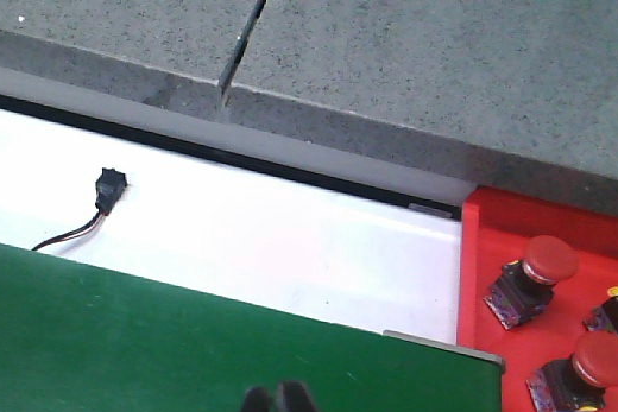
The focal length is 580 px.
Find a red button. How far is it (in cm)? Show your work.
Pixel: (604, 361)
Edge pixels: (604, 331), (604, 386)
Size in the image = 386 - 331 = 55 px
Physical size: about 3.6 cm
Distance = focal length * physical size / size in the image = 580 * 3.6 / 55 = 38.0 cm
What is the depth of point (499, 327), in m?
0.459
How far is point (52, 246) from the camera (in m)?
0.462
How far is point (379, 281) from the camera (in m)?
0.474
